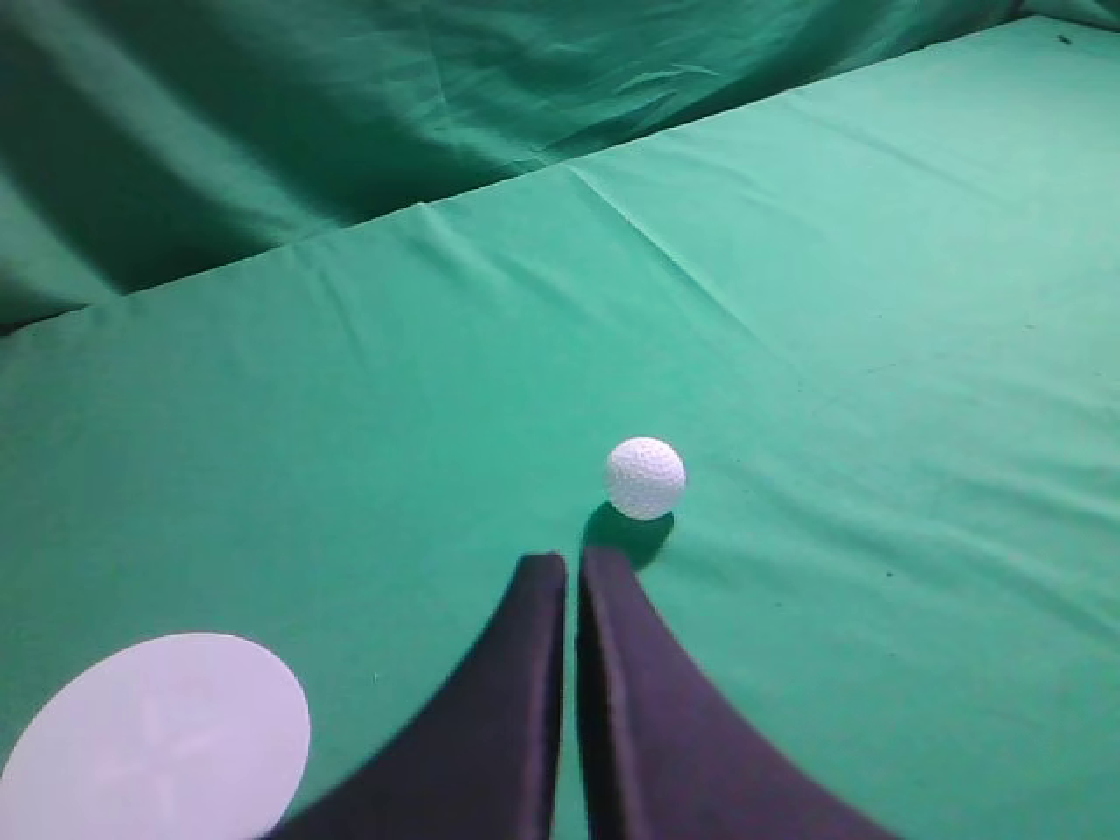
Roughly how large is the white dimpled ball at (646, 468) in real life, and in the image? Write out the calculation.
True size ≈ 4.0 cm
Endpoints: (646, 438), (646, 520)
Size in the image = 520 - 438 = 82 px
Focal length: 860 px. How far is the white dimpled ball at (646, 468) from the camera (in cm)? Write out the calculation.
Depth = focal length * true size / size in the image = 860 * 4.0 / 82 = 42.0 cm
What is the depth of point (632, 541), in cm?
42.2
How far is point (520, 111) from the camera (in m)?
0.755
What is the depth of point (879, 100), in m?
0.779
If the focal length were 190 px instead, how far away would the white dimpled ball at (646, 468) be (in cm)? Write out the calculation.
Depth = focal length * true size / size in the image = 190 * 4.0 / 82 = 9.3 cm
